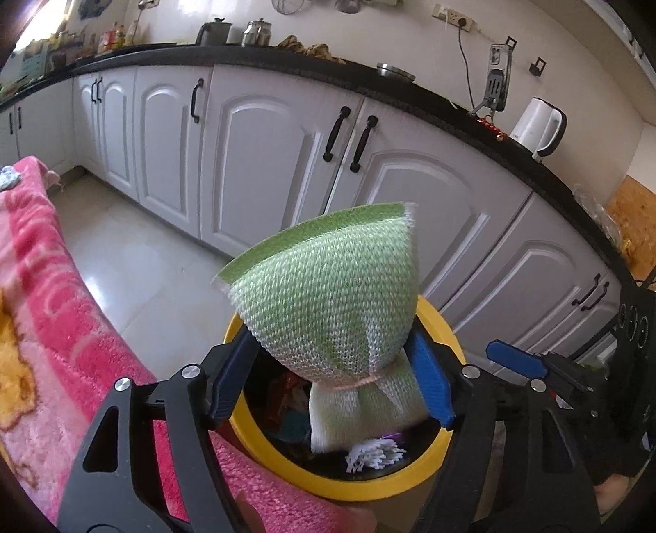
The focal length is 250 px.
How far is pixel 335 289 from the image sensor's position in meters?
0.101

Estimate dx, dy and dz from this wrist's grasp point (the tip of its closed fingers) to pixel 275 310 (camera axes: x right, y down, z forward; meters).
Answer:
(-0.021, -0.015, -0.031)

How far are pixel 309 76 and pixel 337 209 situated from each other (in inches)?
12.06

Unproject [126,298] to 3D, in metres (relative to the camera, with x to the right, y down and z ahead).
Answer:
(-0.710, 0.133, 0.675)

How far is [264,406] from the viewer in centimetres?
31.3

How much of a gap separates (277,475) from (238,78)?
2.243 feet

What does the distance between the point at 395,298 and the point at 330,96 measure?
472mm

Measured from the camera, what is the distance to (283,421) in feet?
1.029

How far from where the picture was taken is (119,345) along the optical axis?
0.425 ft

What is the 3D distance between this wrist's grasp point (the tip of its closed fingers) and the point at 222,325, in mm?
731

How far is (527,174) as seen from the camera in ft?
1.157

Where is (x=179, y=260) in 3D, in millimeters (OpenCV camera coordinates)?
(-572, -2, 855)

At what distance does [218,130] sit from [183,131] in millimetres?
147

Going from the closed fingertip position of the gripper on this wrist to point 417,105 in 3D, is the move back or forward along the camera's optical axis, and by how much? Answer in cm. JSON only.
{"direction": "forward", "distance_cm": 24.0}

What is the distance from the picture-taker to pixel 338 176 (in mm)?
529

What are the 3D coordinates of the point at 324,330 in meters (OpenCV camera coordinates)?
(-0.001, 0.029, 0.101)

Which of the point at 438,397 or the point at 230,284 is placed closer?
the point at 438,397

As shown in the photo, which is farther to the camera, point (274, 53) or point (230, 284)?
point (274, 53)

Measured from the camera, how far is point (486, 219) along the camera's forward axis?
1.506ft

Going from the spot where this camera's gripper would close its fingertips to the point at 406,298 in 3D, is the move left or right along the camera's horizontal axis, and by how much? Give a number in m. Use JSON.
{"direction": "right", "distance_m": 0.033}

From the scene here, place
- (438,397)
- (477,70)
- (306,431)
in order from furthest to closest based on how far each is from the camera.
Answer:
(477,70)
(306,431)
(438,397)

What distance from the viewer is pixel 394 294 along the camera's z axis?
10.1cm

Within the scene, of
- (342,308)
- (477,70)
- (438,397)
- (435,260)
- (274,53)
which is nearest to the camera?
(438,397)

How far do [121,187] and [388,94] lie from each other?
3.895ft

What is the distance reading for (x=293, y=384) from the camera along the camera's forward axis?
1.217 ft

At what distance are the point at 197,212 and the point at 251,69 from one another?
1.631ft

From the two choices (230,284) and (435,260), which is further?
(435,260)
